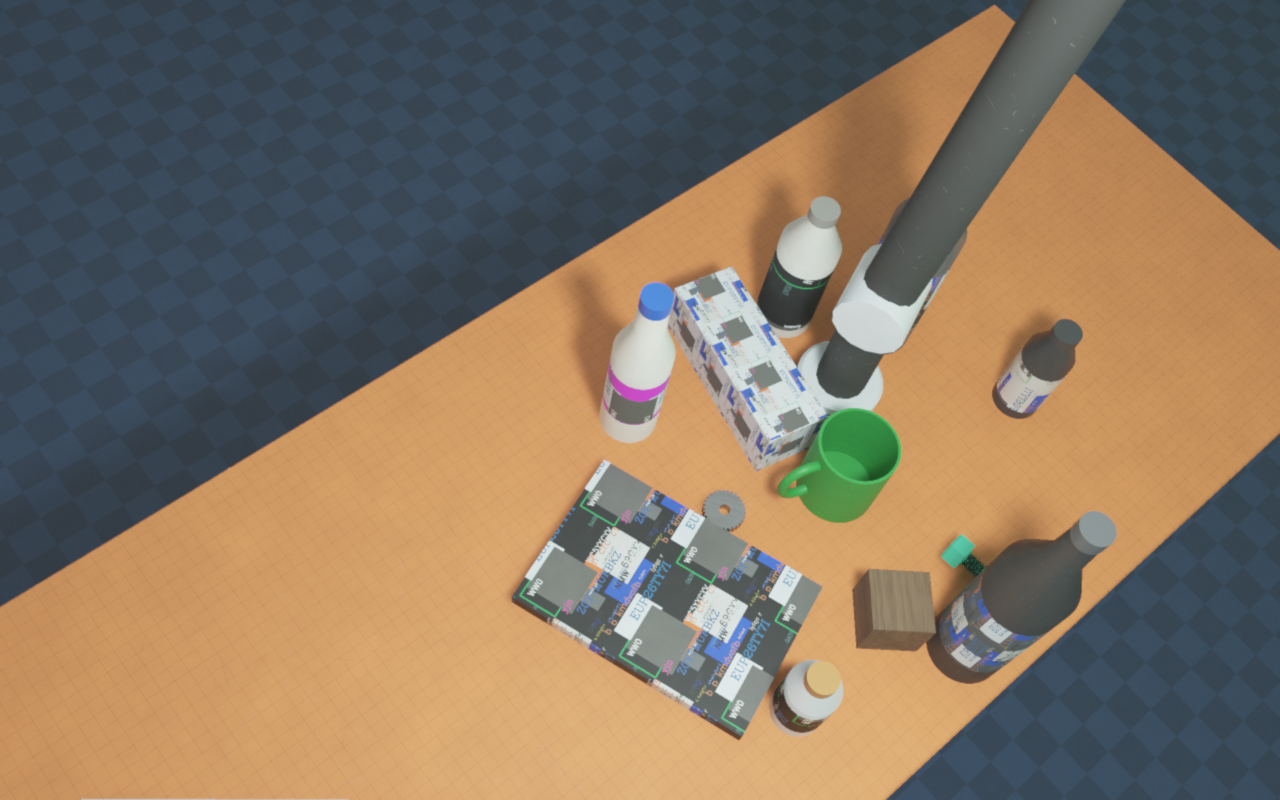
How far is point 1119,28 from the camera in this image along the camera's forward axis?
8.571 feet

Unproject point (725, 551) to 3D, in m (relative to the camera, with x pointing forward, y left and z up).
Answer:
(1.231, -0.084, -0.149)

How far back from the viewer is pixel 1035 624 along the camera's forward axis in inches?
41.59

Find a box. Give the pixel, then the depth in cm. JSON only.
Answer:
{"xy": [745, 368], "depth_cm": 127.1}

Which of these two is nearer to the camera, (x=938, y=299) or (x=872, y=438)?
(x=872, y=438)

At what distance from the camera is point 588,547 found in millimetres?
1216

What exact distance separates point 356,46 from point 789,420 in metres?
1.455

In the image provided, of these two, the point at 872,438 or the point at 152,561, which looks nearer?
the point at 152,561

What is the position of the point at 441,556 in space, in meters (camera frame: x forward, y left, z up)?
(1.211, 0.192, -0.151)

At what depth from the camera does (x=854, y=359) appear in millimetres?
1240

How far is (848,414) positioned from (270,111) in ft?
4.697

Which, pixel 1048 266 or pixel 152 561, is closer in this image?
pixel 152 561

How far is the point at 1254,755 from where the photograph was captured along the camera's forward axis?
74.62 inches

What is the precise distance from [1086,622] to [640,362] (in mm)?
1133

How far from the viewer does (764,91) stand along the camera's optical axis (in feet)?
7.910

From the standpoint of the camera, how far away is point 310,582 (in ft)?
3.882

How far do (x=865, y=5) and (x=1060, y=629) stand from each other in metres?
1.662

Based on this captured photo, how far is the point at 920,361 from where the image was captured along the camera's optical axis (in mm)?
1384
